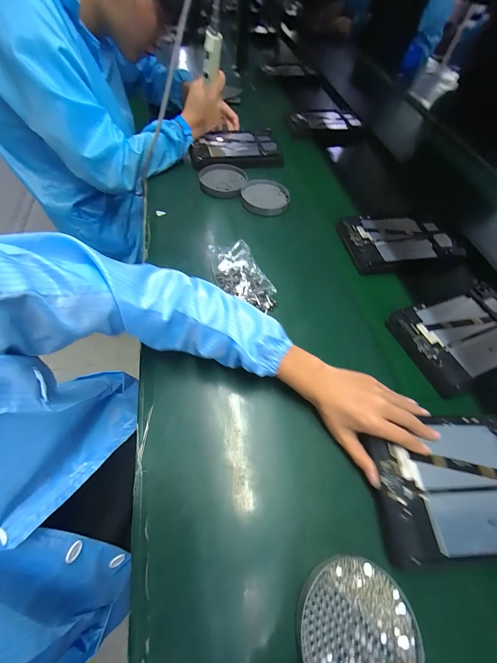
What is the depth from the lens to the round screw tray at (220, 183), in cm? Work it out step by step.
Edges: (198, 181), (247, 181)
Physical size across the line of sight ≈ 12.3 cm
Size in pixels = 247 - 198 = 49 px
Focal length ≈ 260 px
Depth = focal length * physical size / size in pixels = 260 * 12.3 / 49 = 65.3 cm
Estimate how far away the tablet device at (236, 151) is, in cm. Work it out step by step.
Edges: (189, 152), (279, 148)
Physical size across the line of sight ≈ 25.4 cm
Size in pixels = sqrt((279 - 189)^2 + (152 - 148)^2) = 90 px
Depth = focal length * physical size / size in pixels = 260 * 25.4 / 90 = 73.4 cm
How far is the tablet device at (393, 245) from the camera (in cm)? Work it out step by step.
Edges: (337, 225), (465, 255)
Physical size across the line of sight ≈ 29.0 cm
Size in pixels = sqrt((465 - 337)^2 + (255 - 225)^2) = 131 px
Depth = focal length * physical size / size in pixels = 260 * 29.0 / 131 = 57.6 cm
